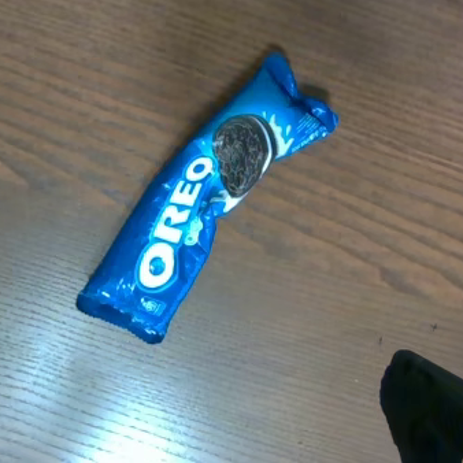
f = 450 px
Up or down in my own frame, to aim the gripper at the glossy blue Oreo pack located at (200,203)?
Move the gripper down.
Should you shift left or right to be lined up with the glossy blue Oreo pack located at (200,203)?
From what I can see, right.
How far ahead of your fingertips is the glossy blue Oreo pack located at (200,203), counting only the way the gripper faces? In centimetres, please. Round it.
Looks like 17 cm.
